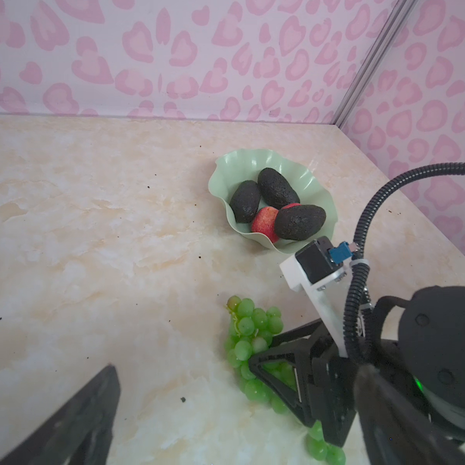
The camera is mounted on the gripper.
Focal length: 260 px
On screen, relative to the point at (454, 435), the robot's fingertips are higher.
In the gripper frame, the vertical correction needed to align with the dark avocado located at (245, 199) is 5.9 cm down.
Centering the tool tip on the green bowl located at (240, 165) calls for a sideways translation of 1.4 cm right.
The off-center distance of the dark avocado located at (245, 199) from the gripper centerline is 2.0 cm right.
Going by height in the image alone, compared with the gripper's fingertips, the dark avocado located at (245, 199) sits higher.
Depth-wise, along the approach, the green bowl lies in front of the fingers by 41.8 cm.
